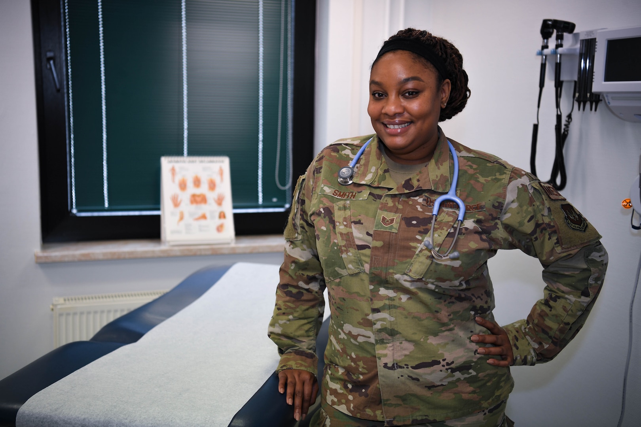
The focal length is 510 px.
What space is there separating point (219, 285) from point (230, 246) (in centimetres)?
54

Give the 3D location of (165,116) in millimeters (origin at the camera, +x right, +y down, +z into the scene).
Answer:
(-805, -501, 2619)

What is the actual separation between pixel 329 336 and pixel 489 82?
1424mm

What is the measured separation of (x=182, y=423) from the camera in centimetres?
114

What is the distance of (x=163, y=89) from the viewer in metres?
2.60

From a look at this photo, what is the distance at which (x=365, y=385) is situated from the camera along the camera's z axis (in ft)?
3.60

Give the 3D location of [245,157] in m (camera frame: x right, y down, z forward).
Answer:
(-0.41, -0.31, 2.77)

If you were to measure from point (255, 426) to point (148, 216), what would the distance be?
1761mm

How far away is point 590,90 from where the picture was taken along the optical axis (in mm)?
1545

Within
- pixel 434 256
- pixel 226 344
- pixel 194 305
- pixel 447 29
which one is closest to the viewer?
pixel 434 256

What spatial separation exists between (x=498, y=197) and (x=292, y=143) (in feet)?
6.17

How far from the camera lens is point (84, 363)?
4.66 feet

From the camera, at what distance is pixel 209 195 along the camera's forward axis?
2.63m

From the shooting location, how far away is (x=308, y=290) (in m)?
1.23

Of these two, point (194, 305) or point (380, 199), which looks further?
point (194, 305)

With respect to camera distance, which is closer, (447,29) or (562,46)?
(562,46)

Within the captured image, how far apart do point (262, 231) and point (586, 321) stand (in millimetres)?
1689

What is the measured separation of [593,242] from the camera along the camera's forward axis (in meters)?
1.10

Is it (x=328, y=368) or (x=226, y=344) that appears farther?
(x=226, y=344)

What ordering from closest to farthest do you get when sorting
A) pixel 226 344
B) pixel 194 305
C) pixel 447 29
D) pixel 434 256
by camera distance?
pixel 434 256, pixel 226 344, pixel 194 305, pixel 447 29

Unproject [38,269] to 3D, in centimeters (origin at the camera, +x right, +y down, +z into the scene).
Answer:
(-132, 26, 237)

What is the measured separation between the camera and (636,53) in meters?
1.38

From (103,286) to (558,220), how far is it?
2.15 meters
